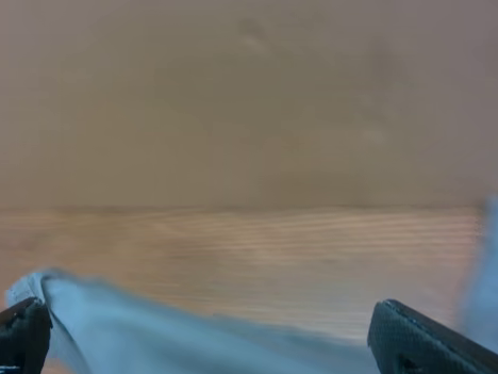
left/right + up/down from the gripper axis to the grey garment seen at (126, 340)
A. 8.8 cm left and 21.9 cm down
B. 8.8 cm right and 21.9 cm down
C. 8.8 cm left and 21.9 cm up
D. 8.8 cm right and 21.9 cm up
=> A
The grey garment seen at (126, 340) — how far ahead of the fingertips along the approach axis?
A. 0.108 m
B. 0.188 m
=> B
